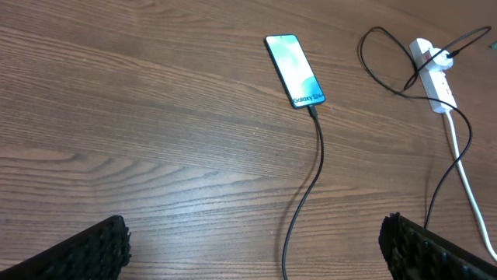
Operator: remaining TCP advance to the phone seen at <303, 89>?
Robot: I'd say 0.397 m.
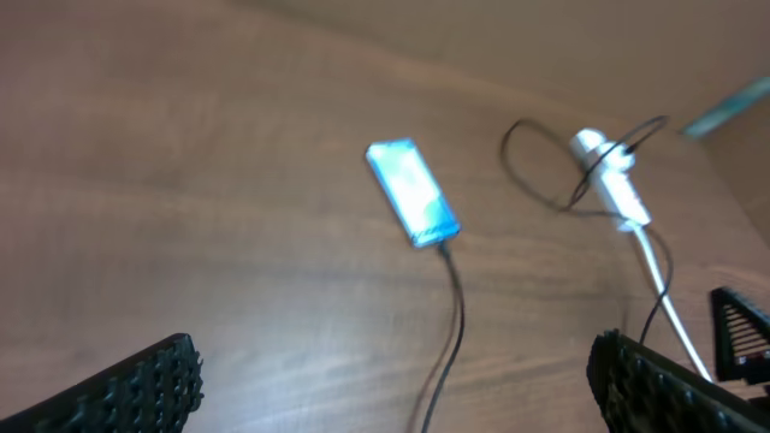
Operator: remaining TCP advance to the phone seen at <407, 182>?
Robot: I'd say 0.423 m.
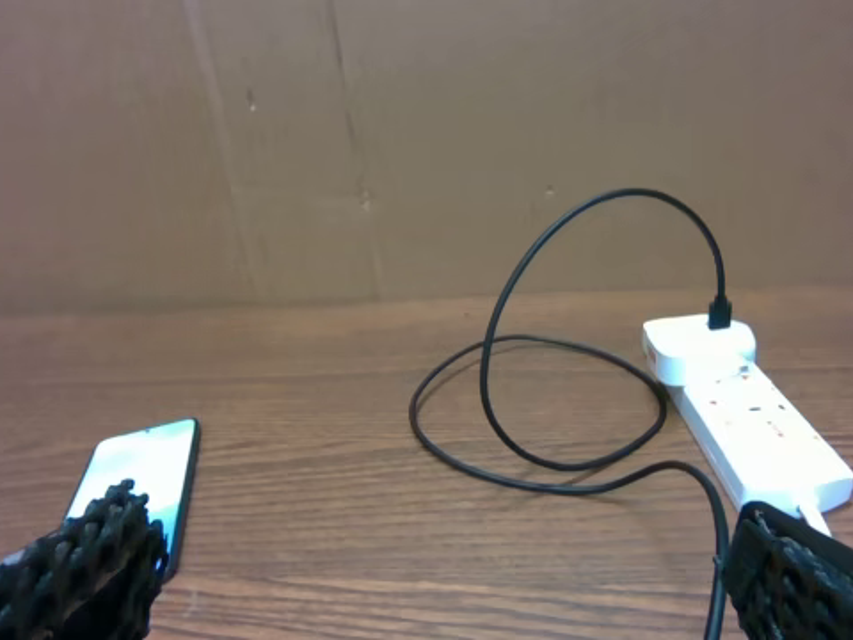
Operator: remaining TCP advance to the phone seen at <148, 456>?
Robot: I'd say 0.261 m.
